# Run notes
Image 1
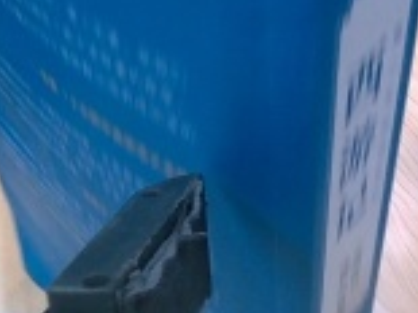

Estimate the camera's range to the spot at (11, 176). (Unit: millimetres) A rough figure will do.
Approx. 252 mm
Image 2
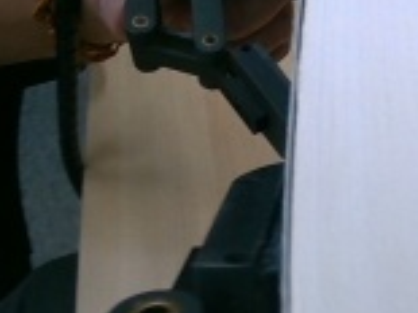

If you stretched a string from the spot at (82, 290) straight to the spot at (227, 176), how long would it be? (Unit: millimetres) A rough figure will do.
Approx. 110 mm
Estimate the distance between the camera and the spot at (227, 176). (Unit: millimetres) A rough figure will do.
Approx. 389 mm
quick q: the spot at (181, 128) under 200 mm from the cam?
No
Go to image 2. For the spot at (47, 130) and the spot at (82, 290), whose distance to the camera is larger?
The spot at (47, 130)
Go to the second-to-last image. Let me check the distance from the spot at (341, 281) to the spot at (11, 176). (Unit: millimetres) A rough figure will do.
Approx. 156 mm
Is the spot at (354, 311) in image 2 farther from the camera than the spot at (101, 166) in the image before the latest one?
No
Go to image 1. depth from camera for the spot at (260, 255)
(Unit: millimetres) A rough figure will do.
Approx. 138 mm
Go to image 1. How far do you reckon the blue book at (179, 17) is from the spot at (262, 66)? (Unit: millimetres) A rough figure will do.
Approx. 22 mm
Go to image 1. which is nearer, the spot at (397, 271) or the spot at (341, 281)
The spot at (341, 281)
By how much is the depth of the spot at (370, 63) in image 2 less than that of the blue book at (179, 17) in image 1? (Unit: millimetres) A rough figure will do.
37 mm
